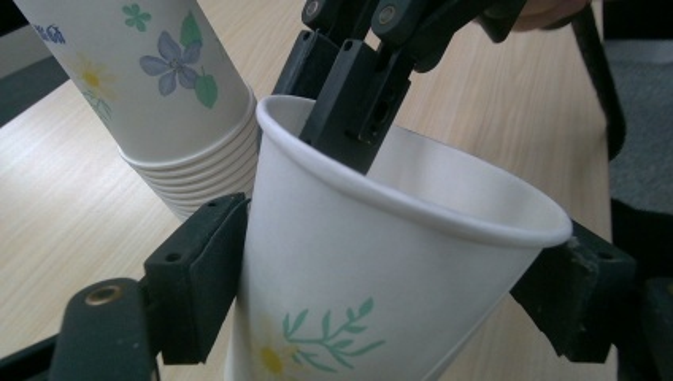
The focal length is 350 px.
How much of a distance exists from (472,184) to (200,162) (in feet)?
0.40

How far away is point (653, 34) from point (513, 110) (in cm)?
132.3

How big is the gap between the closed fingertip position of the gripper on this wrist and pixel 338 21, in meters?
0.07

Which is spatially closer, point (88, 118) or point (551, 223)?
point (551, 223)

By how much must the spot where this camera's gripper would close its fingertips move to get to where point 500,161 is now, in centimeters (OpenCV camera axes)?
(11.2, -2.9, 14.0)

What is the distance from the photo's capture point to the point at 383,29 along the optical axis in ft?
0.30

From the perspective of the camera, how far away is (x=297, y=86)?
9.2 cm

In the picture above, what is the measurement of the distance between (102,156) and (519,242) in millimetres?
385

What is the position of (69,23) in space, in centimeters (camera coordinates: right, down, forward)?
(-8.9, -5.6, 11.4)

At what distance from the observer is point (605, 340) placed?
0.07m

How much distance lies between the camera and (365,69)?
92mm

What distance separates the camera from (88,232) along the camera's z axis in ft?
0.90

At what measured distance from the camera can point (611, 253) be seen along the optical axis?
0.207 ft

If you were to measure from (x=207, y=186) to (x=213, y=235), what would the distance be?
4.11 inches

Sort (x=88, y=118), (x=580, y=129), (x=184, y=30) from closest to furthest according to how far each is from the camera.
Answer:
(x=184, y=30) < (x=580, y=129) < (x=88, y=118)

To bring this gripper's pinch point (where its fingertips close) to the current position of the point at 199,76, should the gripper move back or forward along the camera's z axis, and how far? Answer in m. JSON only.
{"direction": "forward", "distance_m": 0.029}

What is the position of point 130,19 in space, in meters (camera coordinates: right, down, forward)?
(-0.071, -0.059, 0.118)

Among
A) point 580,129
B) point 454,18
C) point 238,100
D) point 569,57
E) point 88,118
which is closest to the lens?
point 454,18

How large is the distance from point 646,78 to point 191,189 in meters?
1.49

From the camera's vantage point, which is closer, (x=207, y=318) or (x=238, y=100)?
(x=207, y=318)

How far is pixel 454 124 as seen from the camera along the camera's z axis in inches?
11.26

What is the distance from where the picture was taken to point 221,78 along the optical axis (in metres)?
0.15

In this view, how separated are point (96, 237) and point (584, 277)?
316mm

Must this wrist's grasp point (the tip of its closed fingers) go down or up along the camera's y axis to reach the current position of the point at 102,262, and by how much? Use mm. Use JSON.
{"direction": "down", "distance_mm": 46}

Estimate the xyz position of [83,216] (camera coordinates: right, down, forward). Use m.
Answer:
(-0.213, 0.022, 0.287)

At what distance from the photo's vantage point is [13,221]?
11.69 inches

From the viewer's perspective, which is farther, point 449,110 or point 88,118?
point 88,118
